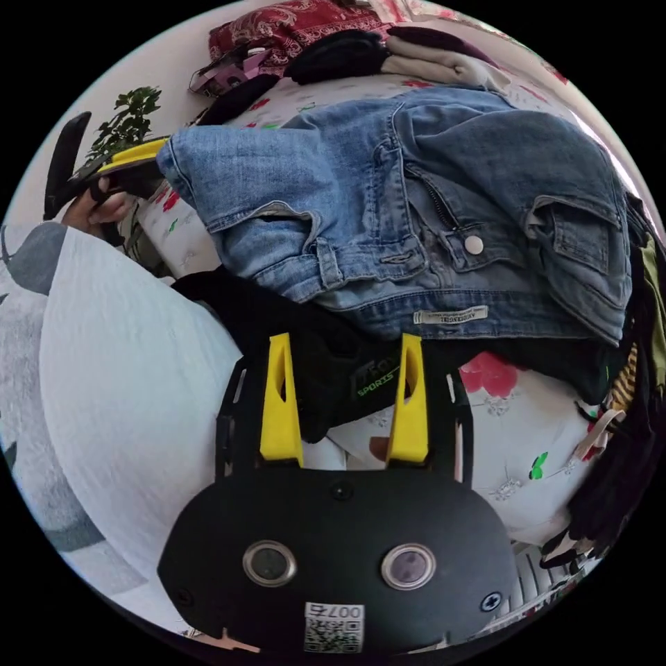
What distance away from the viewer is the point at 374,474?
4.7 centimetres

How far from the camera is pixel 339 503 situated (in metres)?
0.041

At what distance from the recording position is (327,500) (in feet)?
0.138

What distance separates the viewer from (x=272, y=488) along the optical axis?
0.045 meters

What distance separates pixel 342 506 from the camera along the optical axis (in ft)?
0.132

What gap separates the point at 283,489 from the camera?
0.045 m

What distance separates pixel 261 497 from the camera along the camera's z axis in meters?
0.042
